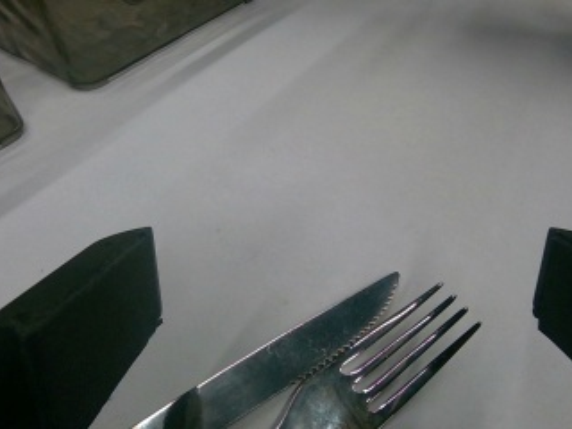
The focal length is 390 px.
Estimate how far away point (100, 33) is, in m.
0.182
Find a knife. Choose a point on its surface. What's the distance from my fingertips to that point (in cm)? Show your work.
Where the fingertips would meet: at (344, 240), depth: about 11.4 cm
Knife: at (211, 406), depth: about 11.0 cm
Forward = object depth - fingertip depth = 11.0 - 11.4 = -0.4 cm
Right of the fingertips: about -3.8 cm
Down from the fingertips: about 4.7 cm
Distance = sqrt(forward^2 + right^2 + down^2) = sqrt((-0.4)^2 + (-3.8)^2 + 4.7^2) = 6.1 cm
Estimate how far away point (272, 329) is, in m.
0.130
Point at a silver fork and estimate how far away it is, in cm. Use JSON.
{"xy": [331, 404], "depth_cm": 11.7}
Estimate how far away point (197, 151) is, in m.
0.176
